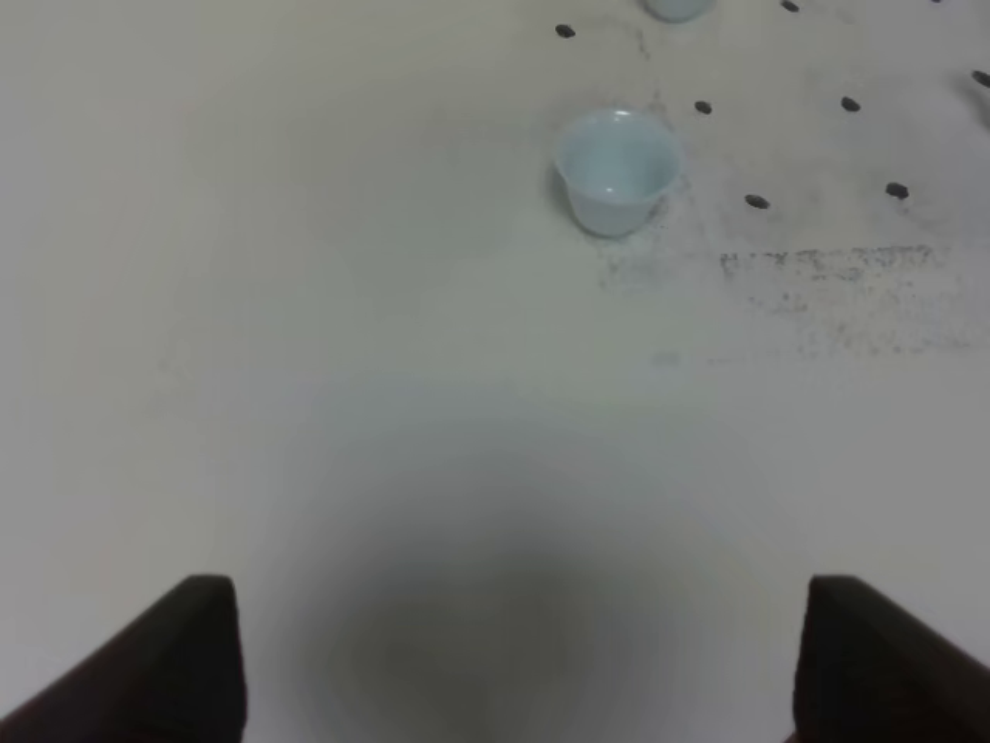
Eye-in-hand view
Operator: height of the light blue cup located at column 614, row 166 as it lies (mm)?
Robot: 39 mm
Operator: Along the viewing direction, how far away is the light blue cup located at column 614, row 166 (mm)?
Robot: 449 mm
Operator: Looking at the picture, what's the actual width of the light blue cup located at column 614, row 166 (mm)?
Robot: 56 mm
